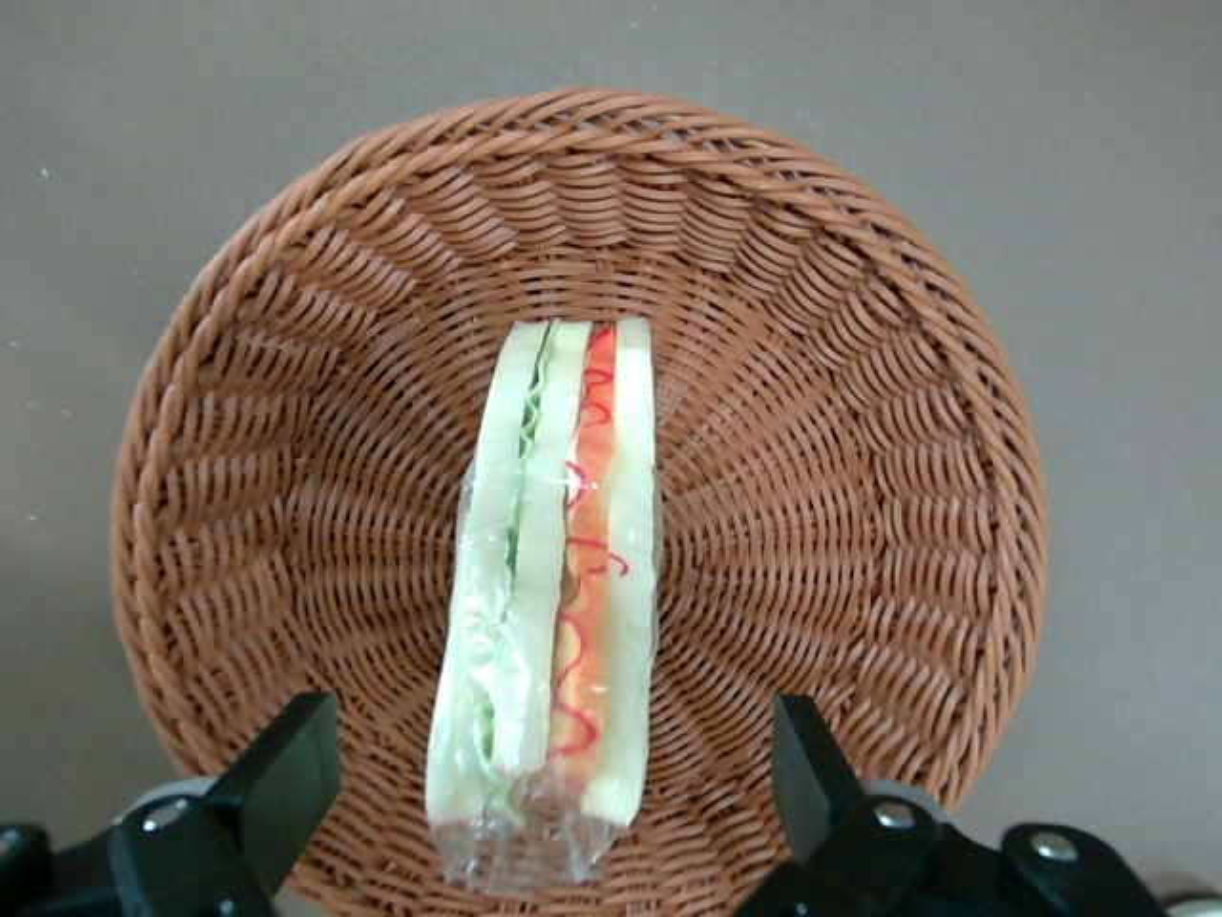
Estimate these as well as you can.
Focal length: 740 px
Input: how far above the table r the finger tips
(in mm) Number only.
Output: 125
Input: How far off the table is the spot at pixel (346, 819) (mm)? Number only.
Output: 38
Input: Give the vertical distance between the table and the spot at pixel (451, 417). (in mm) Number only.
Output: 16
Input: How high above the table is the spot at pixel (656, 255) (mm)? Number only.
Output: 17
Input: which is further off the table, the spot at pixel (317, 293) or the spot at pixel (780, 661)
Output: spot at pixel (317, 293)
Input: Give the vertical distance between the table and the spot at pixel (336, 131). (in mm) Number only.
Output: 0
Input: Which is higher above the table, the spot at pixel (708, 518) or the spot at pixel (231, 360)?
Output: spot at pixel (231, 360)
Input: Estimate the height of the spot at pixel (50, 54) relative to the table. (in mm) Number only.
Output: 0
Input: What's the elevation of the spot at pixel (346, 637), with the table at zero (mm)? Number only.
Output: 16
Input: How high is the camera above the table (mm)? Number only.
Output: 277
